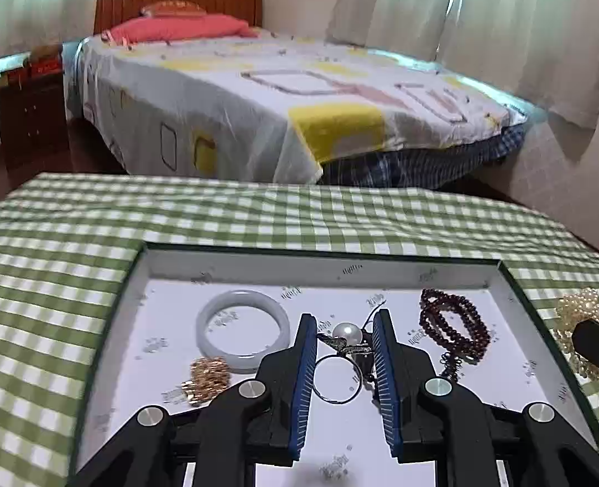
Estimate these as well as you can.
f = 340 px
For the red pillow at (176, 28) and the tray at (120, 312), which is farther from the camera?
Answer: the red pillow
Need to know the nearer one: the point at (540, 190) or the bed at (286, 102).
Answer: the bed at (286, 102)
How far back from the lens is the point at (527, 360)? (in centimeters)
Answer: about 23.1 cm
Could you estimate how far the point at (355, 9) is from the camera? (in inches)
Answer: about 65.8 in
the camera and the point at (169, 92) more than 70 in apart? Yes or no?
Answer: no
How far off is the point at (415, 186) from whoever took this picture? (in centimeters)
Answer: about 80.0 cm
